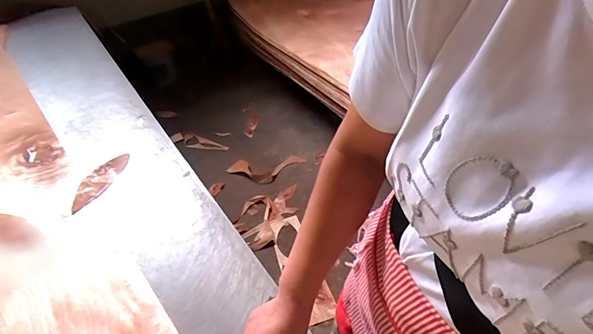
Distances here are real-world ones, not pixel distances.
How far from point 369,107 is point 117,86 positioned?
1.181 meters

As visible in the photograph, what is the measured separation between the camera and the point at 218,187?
186.4 cm

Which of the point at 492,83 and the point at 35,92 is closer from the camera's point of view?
the point at 492,83

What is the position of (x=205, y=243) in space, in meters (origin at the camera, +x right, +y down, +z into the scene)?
(-0.177, 0.148, 0.667)

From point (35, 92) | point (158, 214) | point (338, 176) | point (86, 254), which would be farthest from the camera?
point (35, 92)

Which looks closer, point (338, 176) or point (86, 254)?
point (338, 176)

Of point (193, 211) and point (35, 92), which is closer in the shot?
point (193, 211)

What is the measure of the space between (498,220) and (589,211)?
1.69 inches

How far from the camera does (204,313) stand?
21.74 inches

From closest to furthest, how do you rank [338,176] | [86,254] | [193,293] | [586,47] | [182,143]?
[586,47] < [338,176] < [193,293] < [86,254] < [182,143]

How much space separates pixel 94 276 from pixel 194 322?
21.0 centimetres

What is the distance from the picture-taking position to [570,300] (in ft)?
0.605

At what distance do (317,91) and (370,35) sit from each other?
1.443 metres

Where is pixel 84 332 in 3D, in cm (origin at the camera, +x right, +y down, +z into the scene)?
(-33.1, 25.8, 52.7)

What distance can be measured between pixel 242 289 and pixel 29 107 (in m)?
1.085

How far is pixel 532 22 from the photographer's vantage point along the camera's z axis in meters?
0.187

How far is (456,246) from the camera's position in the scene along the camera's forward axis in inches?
9.33

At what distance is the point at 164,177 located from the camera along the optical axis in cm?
83.9

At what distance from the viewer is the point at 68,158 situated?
0.899 metres

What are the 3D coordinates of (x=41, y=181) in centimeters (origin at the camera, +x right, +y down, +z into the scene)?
(-62.6, 3.6, 83.2)

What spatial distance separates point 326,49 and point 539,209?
172.6 cm

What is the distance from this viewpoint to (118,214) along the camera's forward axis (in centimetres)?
73.2

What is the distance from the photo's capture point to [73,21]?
2203 millimetres
